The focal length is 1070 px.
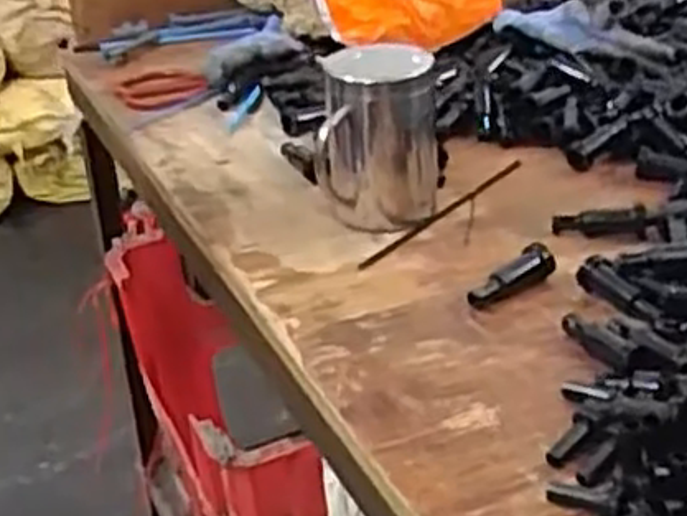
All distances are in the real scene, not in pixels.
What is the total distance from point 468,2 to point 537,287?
45.8cm

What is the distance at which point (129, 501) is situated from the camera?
1.53m

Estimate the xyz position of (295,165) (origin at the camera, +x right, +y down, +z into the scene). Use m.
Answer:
(-0.038, -0.077, 0.884)

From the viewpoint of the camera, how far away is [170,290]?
1.28 metres

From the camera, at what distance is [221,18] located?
118.3cm

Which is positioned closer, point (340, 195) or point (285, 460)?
point (340, 195)

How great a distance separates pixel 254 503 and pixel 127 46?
0.51 metres

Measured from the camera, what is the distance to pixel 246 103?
100.6 cm

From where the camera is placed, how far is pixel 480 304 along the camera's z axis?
678mm

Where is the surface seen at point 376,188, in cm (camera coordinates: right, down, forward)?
(2.7, -5.6, 85.8)

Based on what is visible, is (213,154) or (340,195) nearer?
(340,195)

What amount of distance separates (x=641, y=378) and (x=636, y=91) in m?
0.41

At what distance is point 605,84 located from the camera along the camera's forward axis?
3.080 feet

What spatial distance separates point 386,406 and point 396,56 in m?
0.29

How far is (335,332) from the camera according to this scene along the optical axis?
2.185ft

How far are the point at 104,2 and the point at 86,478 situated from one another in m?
0.73

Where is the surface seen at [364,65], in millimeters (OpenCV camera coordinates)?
(16, -140, 776)

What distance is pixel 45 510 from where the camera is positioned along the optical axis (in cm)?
154.9

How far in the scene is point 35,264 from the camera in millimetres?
2183

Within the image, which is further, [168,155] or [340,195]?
[168,155]

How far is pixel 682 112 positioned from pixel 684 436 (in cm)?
38.5
